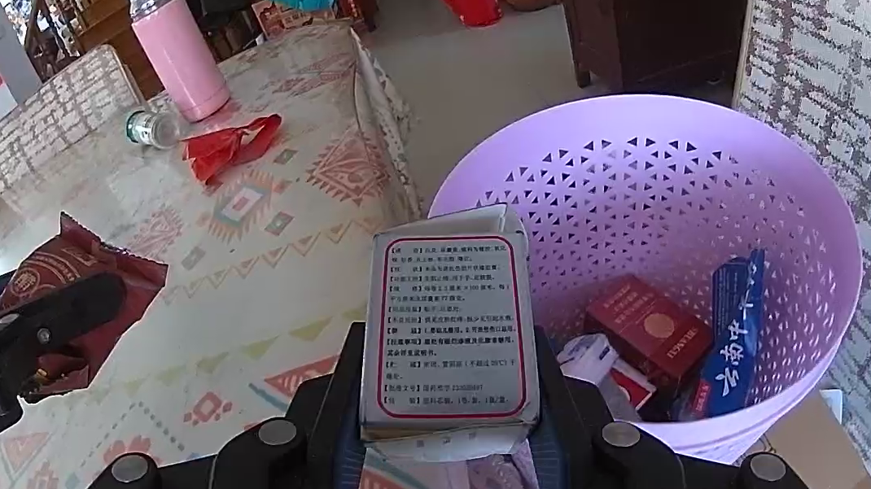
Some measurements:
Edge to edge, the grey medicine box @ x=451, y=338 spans 34 mm.
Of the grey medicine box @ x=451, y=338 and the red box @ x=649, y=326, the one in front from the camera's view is the grey medicine box.
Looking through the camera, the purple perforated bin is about 307 mm away.
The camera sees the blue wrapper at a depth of 250 mm.
